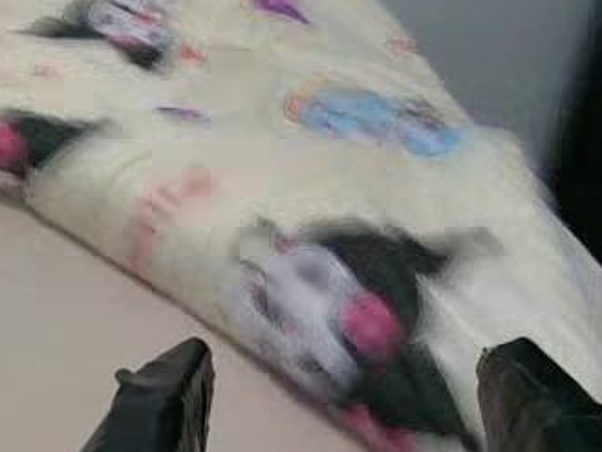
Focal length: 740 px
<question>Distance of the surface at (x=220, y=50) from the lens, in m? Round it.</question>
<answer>Depth: 0.97 m.</answer>
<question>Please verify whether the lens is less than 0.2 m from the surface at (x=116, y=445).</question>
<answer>yes</answer>
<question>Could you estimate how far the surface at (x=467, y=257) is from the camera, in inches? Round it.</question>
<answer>The camera is 22 in from the surface at (x=467, y=257).</answer>
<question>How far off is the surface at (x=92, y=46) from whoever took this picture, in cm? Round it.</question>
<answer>Roughly 93 cm.</answer>
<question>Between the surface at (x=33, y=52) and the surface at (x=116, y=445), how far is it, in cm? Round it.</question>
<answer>Around 91 cm.</answer>
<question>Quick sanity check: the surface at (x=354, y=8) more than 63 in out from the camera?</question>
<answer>no</answer>
